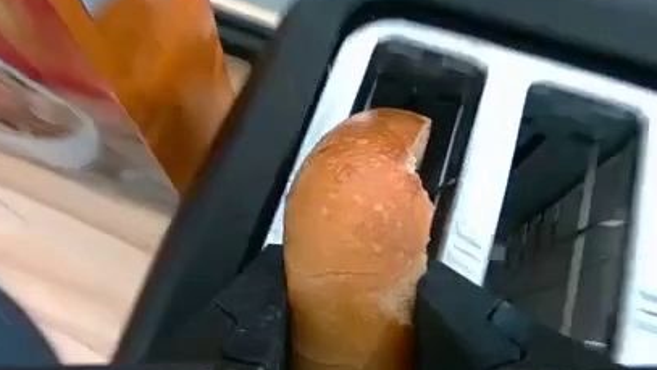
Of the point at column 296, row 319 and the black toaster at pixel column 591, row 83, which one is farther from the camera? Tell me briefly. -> I'd go with the black toaster at pixel column 591, row 83.
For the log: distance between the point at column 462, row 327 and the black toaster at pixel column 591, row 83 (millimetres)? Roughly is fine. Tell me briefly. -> It's about 112 millimeters.
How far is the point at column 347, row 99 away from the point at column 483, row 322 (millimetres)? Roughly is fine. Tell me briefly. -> The distance is about 87 millimeters.
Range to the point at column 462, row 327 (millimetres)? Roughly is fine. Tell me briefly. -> Roughly 70 millimeters from the viewpoint.
